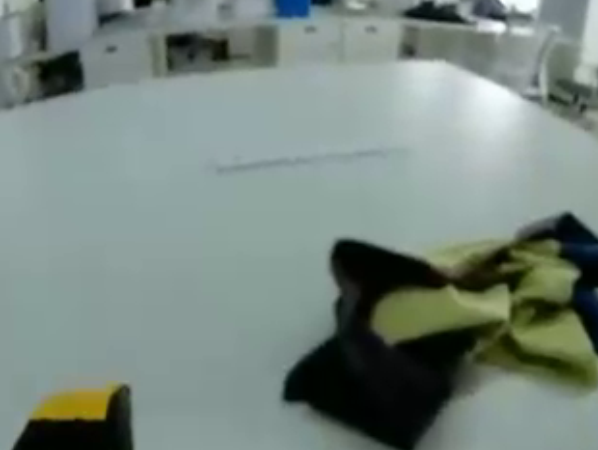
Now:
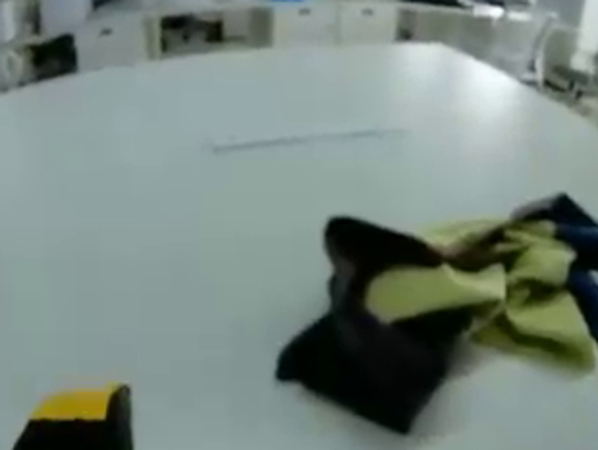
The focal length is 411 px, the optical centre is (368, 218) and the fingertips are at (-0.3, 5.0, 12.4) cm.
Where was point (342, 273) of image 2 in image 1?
[348, 295]
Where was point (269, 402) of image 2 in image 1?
[274, 422]
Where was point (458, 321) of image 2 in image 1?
[462, 342]
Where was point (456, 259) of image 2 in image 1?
[460, 280]
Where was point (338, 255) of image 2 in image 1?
[344, 278]
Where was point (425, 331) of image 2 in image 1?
[428, 352]
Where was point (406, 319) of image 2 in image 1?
[410, 341]
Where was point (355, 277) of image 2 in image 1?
[361, 299]
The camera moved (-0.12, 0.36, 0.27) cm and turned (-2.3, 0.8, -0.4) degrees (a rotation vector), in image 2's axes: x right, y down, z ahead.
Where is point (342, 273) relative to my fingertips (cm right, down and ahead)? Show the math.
In image 1: (348, 295)
Lens distortion: small
Without the rotation = (348, 295) rotated by (2.3, -0.8, 0.4) degrees = (342, 278)
Disparity in y = 278 - 273 = 5 px, too small to triangulate
Depth ~ 25.6 cm
Right of the camera = (x - centre x) * depth / focal length = (342 - 368) * 25.6 / 411 = -1.6 cm
Down from the camera = (y - centre y) * depth / focal length = (273 - 218) * 25.6 / 411 = 3.4 cm
Offset = (right, down, depth) - fingertips = (-1.6, 3.4, 25.6) - (-0.3, 5.0, 12.4) = (-1.3, -1.6, 13.2) cm
Between the fingers? no
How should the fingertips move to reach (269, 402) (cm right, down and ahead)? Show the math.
In image 1: (274, 422)
Lens distortion: too large to triangulate
Depth ~ 23.8 cm
Right of the camera ~ -6.3 cm
Down from the camera ~ 11.8 cm
Offset = (right, down, depth) - fingertips = (-6.3, 11.8, 23.8) - (-0.3, 5.0, 12.4) = (-6.0, 6.8, 11.4) cm
Between the fingers? no
